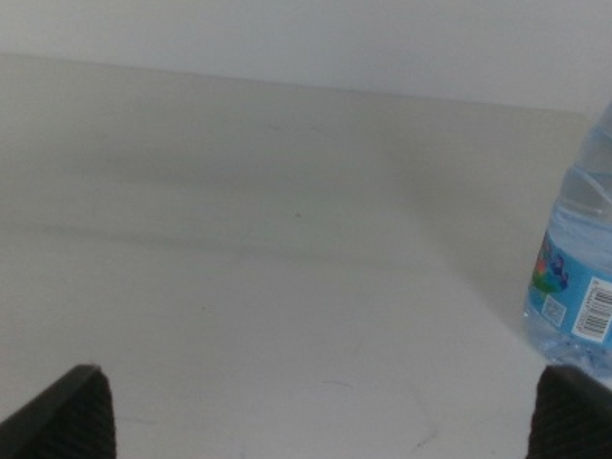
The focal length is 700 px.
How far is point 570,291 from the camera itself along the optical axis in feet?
1.074

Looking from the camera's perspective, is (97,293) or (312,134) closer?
(97,293)

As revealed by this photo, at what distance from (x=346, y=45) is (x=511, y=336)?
1.067 ft

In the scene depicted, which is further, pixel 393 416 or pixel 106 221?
pixel 106 221

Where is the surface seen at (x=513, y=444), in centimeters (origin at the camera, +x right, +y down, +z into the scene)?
(8.9, 9.2, 30.8)

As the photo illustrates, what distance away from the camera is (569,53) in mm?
600

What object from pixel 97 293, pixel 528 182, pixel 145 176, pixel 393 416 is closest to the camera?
pixel 393 416

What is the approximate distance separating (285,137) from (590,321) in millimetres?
275

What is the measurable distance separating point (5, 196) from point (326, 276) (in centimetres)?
20.4

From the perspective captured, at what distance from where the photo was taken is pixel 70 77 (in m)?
0.583

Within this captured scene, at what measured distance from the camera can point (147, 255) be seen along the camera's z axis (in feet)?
1.295

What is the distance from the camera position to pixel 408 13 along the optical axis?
58.5 cm

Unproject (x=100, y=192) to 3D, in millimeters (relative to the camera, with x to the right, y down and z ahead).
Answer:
(-130, -24, 444)

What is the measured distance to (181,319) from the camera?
354mm

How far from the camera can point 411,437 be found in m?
0.305

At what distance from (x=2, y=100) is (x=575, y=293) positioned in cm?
43.2

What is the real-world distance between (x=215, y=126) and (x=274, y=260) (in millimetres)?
173

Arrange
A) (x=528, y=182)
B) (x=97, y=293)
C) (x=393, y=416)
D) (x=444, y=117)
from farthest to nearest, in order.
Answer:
(x=444, y=117)
(x=528, y=182)
(x=97, y=293)
(x=393, y=416)

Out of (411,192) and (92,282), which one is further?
(411,192)

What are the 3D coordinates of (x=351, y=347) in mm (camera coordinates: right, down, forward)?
(22, 58, 349)

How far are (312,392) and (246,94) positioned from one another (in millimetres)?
334

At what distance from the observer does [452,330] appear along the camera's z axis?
367 mm

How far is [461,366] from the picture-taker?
345 millimetres
